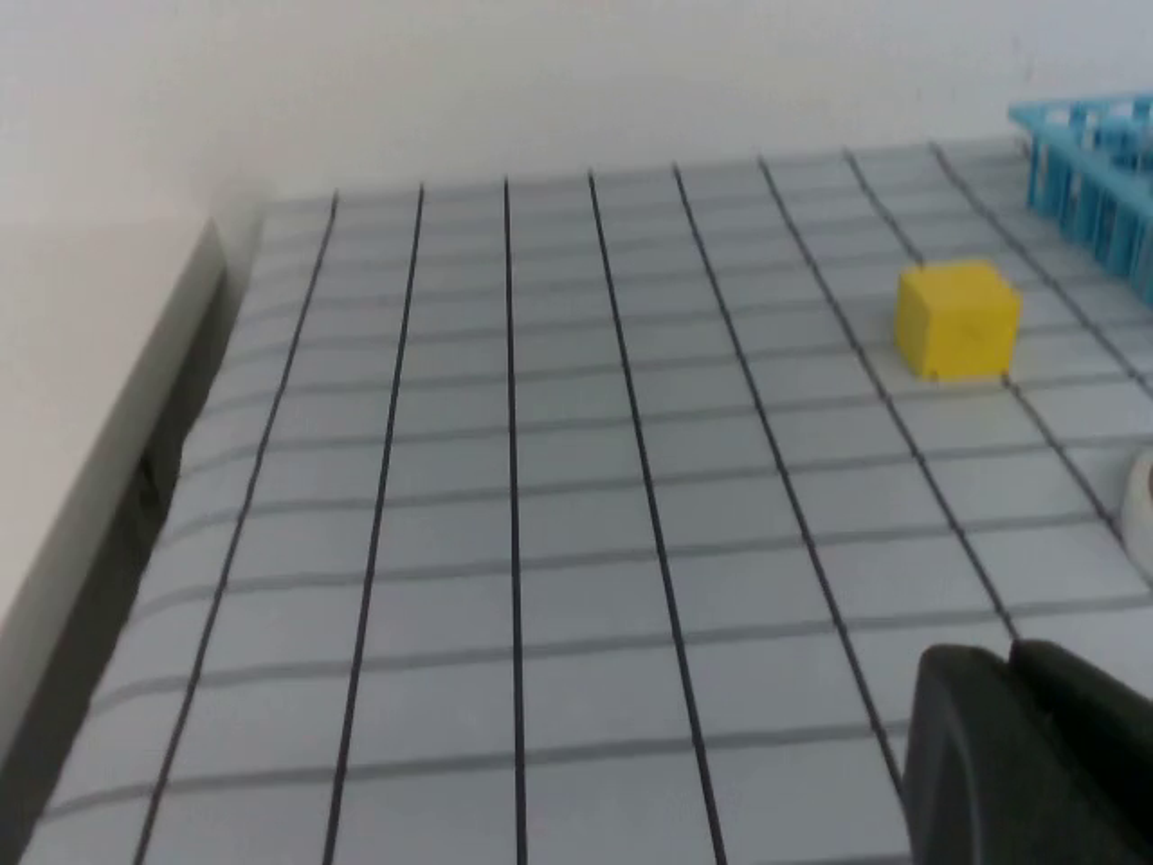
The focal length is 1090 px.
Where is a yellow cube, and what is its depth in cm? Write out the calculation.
Location: (959, 319)
Endpoints: (894, 320), (1018, 320)
Apparent span = 1018 − 894 = 124 px
Real span ≈ 4.9 cm
Distance from the camera = focal length × real span ÷ apparent span = 1090 × 4.9 ÷ 124 = 43.1 cm
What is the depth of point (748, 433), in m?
0.422
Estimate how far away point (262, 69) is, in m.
0.607
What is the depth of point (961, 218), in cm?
57.4
